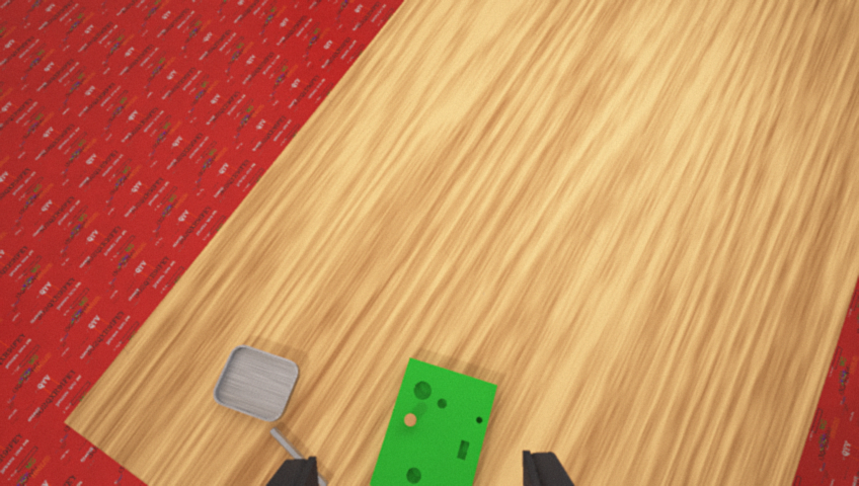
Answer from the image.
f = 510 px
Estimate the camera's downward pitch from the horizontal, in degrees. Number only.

69

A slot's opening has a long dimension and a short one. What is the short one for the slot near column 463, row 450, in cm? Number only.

0.8

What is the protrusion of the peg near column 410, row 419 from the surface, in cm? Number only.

1.1

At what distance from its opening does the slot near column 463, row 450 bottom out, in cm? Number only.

0.6

